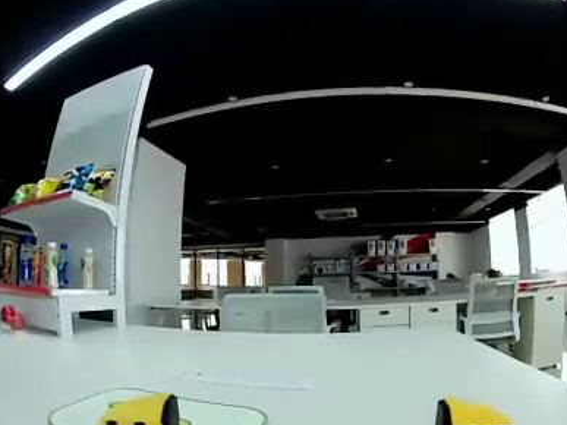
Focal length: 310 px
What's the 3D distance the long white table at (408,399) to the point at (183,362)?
~52cm
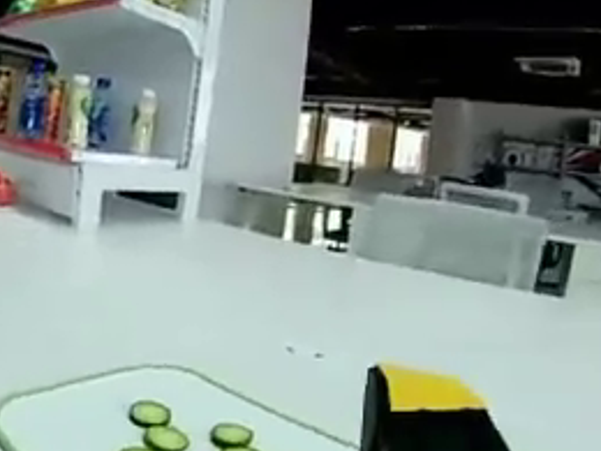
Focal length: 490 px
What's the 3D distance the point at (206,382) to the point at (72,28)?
~115cm
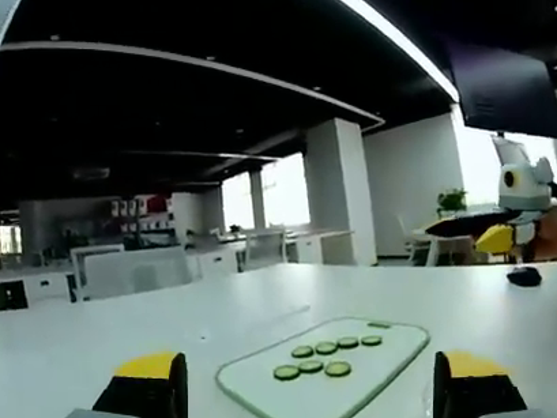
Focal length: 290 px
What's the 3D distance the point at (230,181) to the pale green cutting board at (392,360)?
~604cm
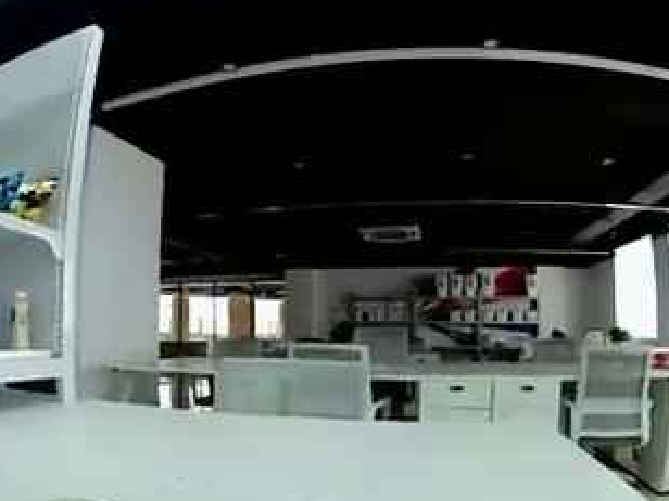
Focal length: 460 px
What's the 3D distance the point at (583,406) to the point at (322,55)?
~259cm
